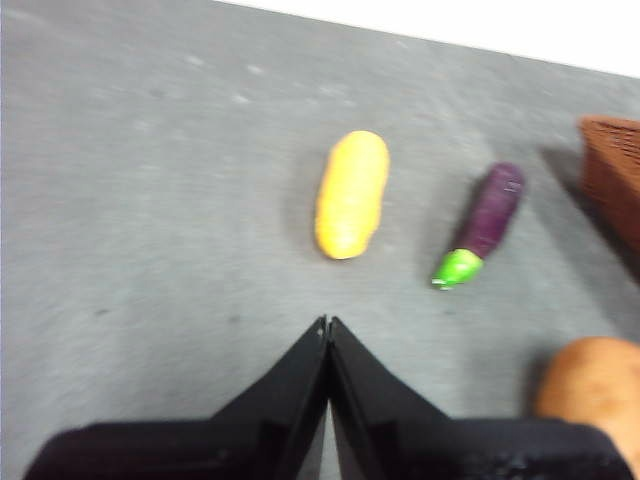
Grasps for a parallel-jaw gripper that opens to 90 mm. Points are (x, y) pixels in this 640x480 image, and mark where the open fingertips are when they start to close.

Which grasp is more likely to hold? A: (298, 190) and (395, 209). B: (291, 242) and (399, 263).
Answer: A

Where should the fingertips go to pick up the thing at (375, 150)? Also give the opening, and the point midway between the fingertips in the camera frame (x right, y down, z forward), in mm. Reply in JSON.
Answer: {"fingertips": [[306, 190], [387, 213]], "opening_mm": 66, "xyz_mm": [15, -30, 354]}

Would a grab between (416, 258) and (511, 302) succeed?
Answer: No

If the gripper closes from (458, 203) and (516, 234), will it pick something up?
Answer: Yes

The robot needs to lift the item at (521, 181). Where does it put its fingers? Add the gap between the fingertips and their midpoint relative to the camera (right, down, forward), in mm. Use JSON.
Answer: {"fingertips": [[450, 218], [511, 249]], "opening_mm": 53, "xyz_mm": [124, -6, 369]}

